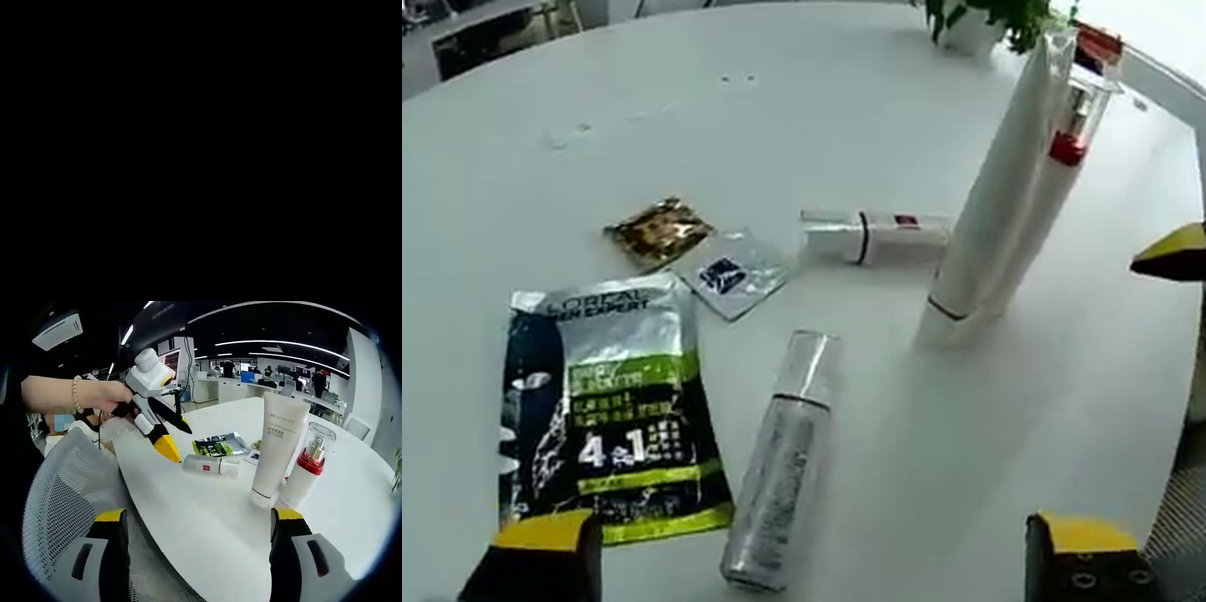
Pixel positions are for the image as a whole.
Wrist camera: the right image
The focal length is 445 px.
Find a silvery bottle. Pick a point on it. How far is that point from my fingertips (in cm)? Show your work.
Where the fingertips would meet: at (803, 493), depth ≈ 12.4 cm
Silvery bottle: at (780, 462), depth ≈ 17.4 cm
Ahead = object depth − fingertip depth = 17.4 − 12.4 = 5.0 cm
Right of the fingertips ≈ -1.0 cm
Down from the fingertips ≈ 0.7 cm
Total distance = √(ahead² + right² + down²) = √(5.0² + (-1.0)² + 0.7²) = 5.1 cm
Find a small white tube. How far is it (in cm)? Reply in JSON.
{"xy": [873, 235], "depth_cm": 28.0}
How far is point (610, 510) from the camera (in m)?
0.174
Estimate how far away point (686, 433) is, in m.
0.204
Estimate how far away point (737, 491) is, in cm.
19.0
